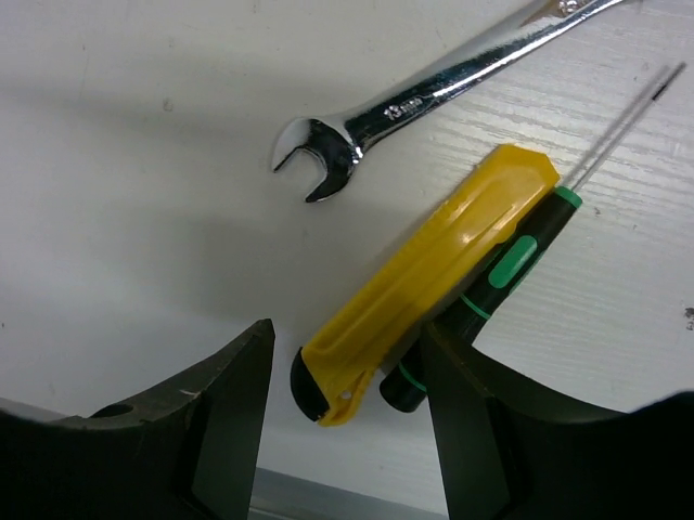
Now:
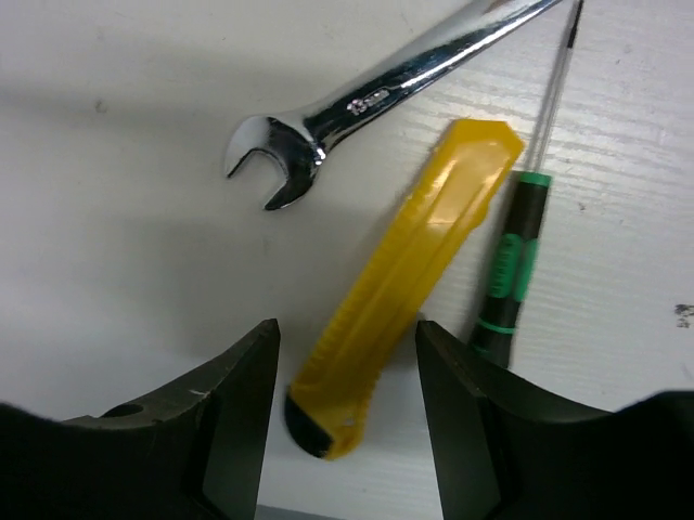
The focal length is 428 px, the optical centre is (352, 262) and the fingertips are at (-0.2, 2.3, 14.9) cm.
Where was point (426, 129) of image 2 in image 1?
[454, 134]
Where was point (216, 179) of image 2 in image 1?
[263, 172]
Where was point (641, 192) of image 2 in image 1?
[655, 200]
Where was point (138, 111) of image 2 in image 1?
[199, 110]
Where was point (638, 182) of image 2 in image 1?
[652, 190]
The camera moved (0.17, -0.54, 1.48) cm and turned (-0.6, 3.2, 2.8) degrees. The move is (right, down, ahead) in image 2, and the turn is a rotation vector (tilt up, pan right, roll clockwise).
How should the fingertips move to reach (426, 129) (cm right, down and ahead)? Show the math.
Match in image 1: (454, 134)
Lens distortion: small
Without the rotation = (454, 134) rotated by (0.6, -3.2, -2.8) degrees = (423, 126)
Disparity in x = 423 - 426 = -3 px, too small to triangulate
Depth ≈ 13.3 cm
Right of the camera = (x - centre x) × depth / focal length = (426 - 352) × 13.3 / 428 = 2.3 cm
Down from the camera = (y - centre y) × depth / focal length = (129 - 262) × 13.3 / 428 = -4.1 cm
Offset = (right, down, depth) - fingertips = (2.3, -4.1, 13.3) - (-0.2, 2.3, 14.9) = (2.5, -6.4, -1.6) cm
Between the fingers? no
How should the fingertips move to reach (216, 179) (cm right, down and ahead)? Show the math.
Match in image 1: (263, 172)
Lens distortion: small
Without the rotation = (263, 172) rotated by (0.6, -3.2, -2.8) degrees = (233, 171)
Disparity in x = 233 - 216 = 17 px
Pixels from centre = 233 - 352 = -119 px
Depth = (focal length × move right - pixels from centre × move ahead) / disparity = (428 × 0.17 - (-119) × 1.48) / 17 = (72.76 - (-176.12)) / 17 = 248.88 / 17 = 14.6 cm
Right of the camera = (x - centre x) × depth / focal length = (216 - 352) × 14.6 / 428 = -4.6 cm
Down from the camera = (y - centre y) × depth / focal length = (179 - 262) × 14.6 / 428 = -2.8 cm
Offset = (right, down, depth) - fingertips = (-4.6, -2.8, 14.6) - (-0.2, 2.3, 14.9) = (-4.4, -5.1, -0.3) cm
Between the fingers? no
